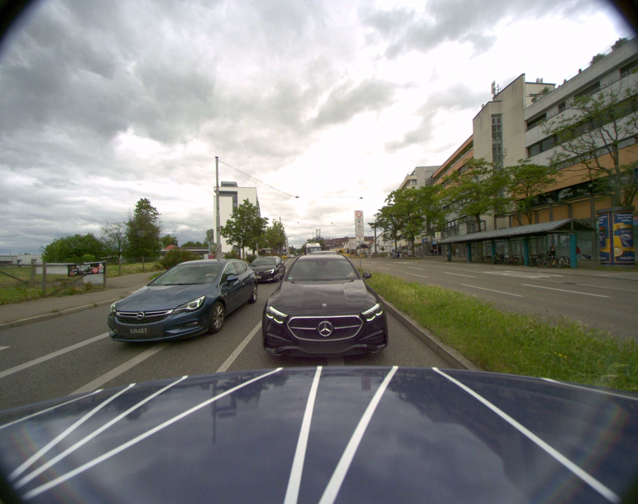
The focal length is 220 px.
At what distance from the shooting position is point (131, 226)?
149 ft

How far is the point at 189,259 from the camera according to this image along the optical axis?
51.5ft

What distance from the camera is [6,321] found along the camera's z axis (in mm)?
5897

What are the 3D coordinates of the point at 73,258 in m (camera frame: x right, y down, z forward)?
(-40.22, 0.62, 36.50)

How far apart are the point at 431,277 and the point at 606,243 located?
40.5ft

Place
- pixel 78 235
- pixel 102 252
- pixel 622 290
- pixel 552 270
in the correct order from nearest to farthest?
pixel 622 290 → pixel 552 270 → pixel 78 235 → pixel 102 252

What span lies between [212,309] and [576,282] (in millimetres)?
17728

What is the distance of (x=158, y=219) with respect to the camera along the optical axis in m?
54.7

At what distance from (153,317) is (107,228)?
191 feet

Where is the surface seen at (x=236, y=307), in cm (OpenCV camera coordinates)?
(-207, 131, 557)

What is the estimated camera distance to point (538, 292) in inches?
366

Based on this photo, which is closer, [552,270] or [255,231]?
[552,270]

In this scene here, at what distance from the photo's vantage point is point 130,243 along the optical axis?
4592 cm

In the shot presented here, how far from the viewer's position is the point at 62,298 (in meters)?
8.48

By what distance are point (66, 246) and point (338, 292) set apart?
52.4 m

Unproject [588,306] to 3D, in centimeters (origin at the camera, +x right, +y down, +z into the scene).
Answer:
(817, 159, 682)

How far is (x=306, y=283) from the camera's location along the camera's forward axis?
5.52 m

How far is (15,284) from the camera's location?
11619 millimetres

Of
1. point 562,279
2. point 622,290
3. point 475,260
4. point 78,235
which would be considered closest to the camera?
point 622,290

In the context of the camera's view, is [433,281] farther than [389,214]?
No

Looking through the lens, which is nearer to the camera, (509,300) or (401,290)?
(401,290)

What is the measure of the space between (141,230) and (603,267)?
67.3 meters

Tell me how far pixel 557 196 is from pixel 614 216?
47.5 feet
